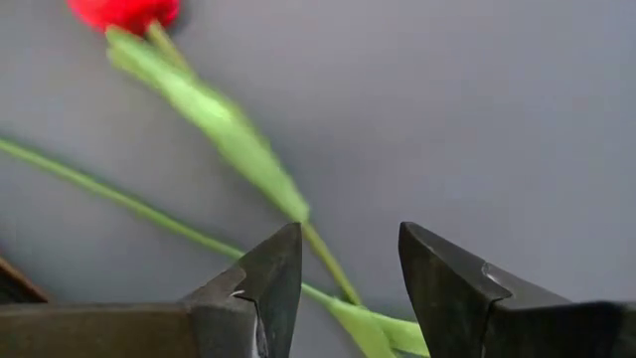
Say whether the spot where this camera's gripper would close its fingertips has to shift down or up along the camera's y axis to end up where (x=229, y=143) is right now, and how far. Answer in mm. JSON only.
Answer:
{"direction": "up", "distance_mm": 36}

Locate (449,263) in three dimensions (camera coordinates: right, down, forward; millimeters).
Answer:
(30, 19, 74)

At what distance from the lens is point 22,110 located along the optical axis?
5.36 inches

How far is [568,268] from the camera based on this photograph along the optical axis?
0.22 meters

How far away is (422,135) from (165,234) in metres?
0.14

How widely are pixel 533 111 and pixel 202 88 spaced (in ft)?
0.59

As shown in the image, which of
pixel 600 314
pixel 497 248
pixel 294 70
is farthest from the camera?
pixel 497 248

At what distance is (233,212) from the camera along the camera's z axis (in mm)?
164

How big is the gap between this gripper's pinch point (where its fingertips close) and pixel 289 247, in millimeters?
32

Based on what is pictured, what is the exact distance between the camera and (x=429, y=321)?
0.271ft

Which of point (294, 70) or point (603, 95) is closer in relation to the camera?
point (294, 70)

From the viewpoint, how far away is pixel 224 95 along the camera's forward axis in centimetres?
15.0

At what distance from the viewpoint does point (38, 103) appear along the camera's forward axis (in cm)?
13.7

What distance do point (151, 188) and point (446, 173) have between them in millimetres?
155

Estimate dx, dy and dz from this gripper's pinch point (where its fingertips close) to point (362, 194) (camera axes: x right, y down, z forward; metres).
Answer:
(0.012, -0.012, 0.065)

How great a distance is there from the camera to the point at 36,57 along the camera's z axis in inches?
5.22

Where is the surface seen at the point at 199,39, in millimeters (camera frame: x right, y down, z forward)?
(-54, -64, 142)

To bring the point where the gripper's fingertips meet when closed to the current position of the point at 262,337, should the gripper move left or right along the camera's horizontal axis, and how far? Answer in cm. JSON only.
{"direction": "left", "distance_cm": 2.1}

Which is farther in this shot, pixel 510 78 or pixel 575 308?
pixel 510 78

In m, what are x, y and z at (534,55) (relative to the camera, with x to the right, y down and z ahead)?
(0.117, -0.070, 0.175)

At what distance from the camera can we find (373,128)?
167 millimetres

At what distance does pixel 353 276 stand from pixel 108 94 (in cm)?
15.3

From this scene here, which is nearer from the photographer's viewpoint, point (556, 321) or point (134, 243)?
point (556, 321)

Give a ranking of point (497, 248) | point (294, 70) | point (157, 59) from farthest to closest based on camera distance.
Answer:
point (497, 248), point (294, 70), point (157, 59)

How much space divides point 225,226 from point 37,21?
0.379ft

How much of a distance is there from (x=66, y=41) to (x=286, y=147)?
10.3cm

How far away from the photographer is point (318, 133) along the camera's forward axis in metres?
0.16
